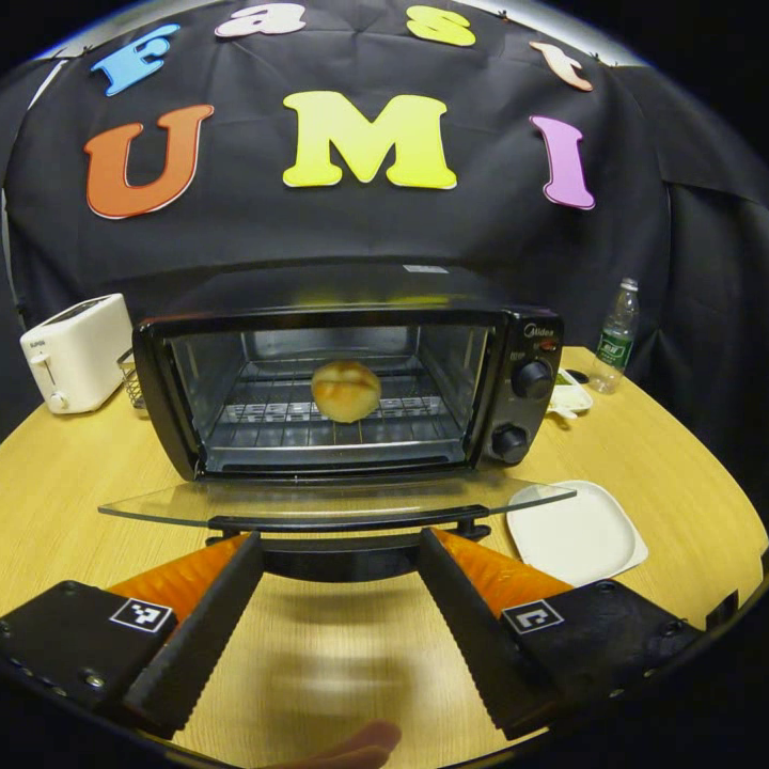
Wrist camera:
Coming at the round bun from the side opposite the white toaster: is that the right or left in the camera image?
right
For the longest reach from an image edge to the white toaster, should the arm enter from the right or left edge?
right
